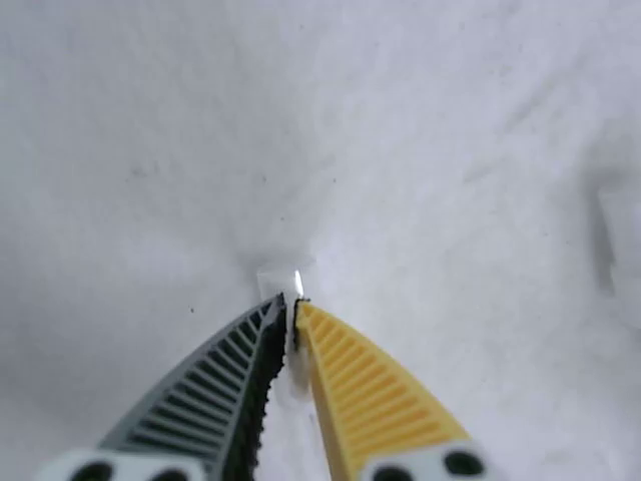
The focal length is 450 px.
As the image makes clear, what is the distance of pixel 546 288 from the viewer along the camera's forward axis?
0.455 feet

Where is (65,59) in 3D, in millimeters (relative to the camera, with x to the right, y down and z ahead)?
(-67, -48, 119)

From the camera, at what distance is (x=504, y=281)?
5.41 inches

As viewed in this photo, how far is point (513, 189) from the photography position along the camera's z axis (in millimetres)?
131

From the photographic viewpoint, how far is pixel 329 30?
0.390 feet

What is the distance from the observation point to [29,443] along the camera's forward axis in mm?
146

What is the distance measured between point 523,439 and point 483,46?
124 mm

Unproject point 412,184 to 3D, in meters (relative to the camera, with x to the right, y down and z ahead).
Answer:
(0.026, -0.017, 0.129)

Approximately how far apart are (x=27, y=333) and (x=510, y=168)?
15.0 centimetres

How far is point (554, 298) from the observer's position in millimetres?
140

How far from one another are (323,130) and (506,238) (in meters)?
0.063

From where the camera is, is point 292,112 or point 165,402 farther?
point 292,112

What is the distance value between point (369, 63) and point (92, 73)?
7.3cm

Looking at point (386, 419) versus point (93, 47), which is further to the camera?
point (93, 47)

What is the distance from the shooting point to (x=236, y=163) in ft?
0.414

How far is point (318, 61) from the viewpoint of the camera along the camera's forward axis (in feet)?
0.395

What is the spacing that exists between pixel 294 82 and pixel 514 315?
95 millimetres

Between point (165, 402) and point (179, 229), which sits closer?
point (165, 402)

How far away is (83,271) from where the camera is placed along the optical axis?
5.21 inches

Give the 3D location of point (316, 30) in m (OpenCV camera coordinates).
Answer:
(-0.001, -0.055, 0.119)

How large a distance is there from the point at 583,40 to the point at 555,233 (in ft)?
0.175
